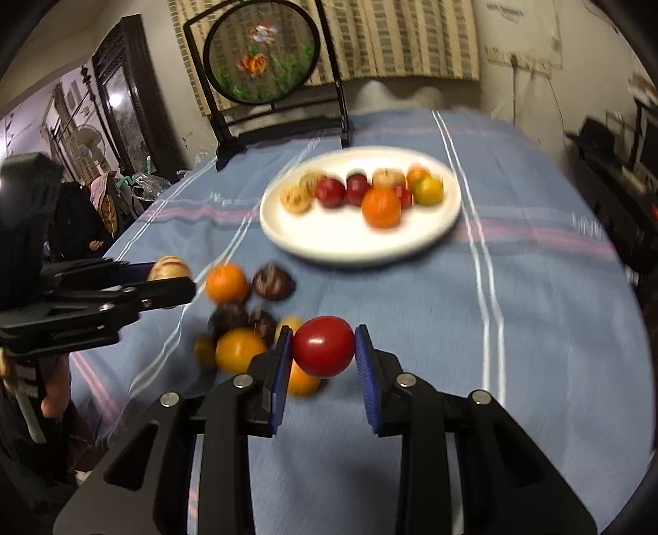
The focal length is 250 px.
Prompt: Estimate depth: point (188, 92). Round it.
Response: 111 centimeters

Prompt: Calculate the distance from point (188, 92) to point (139, 128). Round it.
Response: 40 centimeters

Prompt: Can you tell how far point (426, 166) is from the camera? Round it.
Response: 32 centimeters

Prompt: Guess how far point (223, 285) is from the lens. Round it.
Response: 24 centimeters

Prompt: Checking: how far is point (385, 272) from my camera right now? Round it.
Response: 24 centimeters

